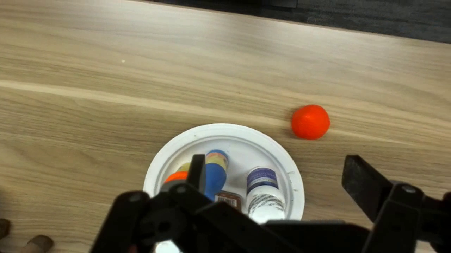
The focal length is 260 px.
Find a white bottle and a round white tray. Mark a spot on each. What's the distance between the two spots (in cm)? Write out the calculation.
White bottle: pixel (265, 199), depth ≈ 27.8 cm
Round white tray: pixel (252, 150), depth ≈ 34.7 cm
Gap across the image ≈ 4.8 cm
Depth gap = 34.7 - 27.8 = 6.9 cm
Total distance = √(gap across the image² + depth gap²) = √(4.8² + 6.9²) = 8.4 cm
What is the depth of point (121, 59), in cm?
33.2
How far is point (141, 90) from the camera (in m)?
0.34
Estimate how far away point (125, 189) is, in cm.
37.4
